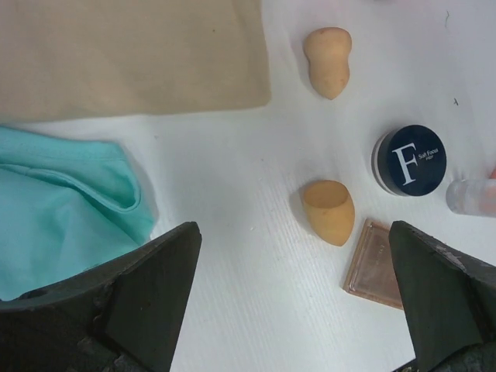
Printing this photo line by line beginning at the top, would the square brown compact located at (375, 267) start printing later than the navy compact located at (410, 159)?
Yes.
If this image were displayed normally, would the part of the teal cloth located at (42, 217) show up on the left or right half?
Left.
Gripper's trailing side when heading for the navy compact located at (410, 159), camera view: left or right?
Left.
